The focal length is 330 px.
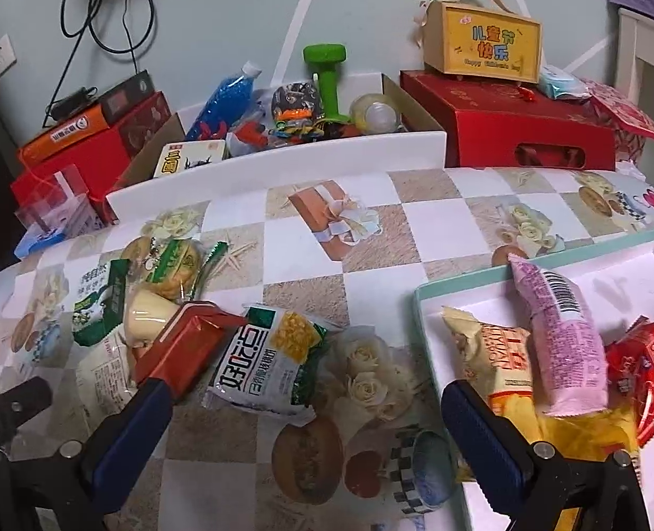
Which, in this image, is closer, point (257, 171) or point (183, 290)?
point (183, 290)

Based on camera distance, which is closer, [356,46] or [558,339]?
[558,339]

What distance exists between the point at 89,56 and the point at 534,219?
0.768 meters

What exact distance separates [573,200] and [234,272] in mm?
346

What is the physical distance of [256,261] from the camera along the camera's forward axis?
25.6 cm

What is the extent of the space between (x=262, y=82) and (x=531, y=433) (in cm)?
62.6

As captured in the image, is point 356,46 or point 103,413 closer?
point 103,413

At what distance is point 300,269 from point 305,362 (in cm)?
9.2

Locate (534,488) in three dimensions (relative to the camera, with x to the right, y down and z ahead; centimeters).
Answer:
(4.9, 4.9, 4.9)

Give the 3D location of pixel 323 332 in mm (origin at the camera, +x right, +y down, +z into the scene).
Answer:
(-2, 38, 183)

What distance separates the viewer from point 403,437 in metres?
0.155

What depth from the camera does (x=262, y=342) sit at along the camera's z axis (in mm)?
180

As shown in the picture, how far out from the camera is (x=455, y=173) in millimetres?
307

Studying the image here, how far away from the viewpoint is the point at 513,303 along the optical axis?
200 millimetres

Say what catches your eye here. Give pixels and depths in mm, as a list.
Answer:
- red box [188, 346]: 169 mm
- pink pack [558, 335]: 138 mm
- corn pack [272, 362]: 169 mm
- green biscuit box [98, 304]: 212 mm
- orange pack [500, 362]: 132 mm
- cup [148, 320]: 195 mm

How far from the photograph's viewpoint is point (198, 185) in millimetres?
327

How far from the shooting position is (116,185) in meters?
0.344

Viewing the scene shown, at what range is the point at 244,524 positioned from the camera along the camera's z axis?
0.125 metres
